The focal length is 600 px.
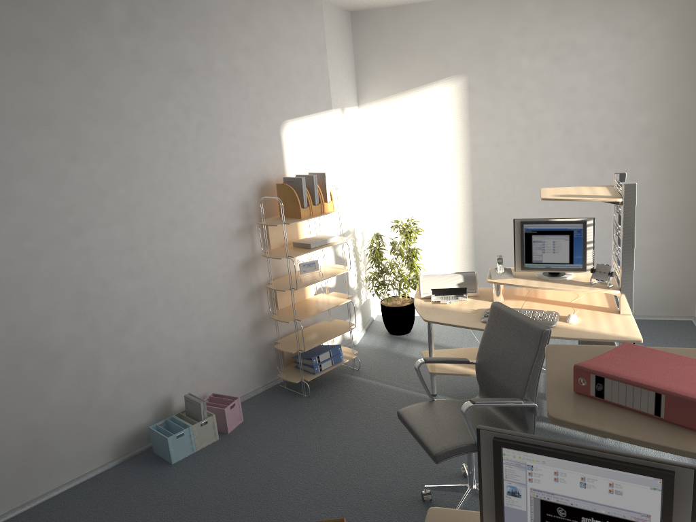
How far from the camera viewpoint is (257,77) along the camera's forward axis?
178 inches

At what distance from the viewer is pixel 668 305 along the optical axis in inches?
217

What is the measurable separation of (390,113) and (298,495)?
364 cm

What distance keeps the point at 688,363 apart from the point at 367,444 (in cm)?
280

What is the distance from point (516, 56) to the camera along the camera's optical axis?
531 centimetres

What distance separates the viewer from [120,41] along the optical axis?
374cm

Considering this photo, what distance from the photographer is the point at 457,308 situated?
4.19 m

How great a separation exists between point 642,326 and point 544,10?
2.91 meters

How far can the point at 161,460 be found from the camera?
13.2 feet

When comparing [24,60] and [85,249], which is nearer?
[24,60]

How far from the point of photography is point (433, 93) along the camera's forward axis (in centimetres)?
560

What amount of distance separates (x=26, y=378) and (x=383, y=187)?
360 cm

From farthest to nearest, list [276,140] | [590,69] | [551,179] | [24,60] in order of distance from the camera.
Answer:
[551,179] > [590,69] > [276,140] > [24,60]

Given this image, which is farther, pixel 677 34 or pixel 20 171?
pixel 677 34

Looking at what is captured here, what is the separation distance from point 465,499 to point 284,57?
3.39 meters

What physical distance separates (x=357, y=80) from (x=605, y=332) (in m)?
3.39

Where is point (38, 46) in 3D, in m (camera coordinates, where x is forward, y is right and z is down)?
(3.41, -1.75, -1.21)

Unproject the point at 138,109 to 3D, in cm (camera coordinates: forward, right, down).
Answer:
(387, -134, -98)

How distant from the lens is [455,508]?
3.29 m

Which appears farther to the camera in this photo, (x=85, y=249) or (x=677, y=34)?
(x=677, y=34)

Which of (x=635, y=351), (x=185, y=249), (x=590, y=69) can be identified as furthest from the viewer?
(x=590, y=69)

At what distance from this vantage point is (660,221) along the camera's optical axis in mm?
5336

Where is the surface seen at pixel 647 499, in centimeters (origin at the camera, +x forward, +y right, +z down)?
(143, 71, 57)
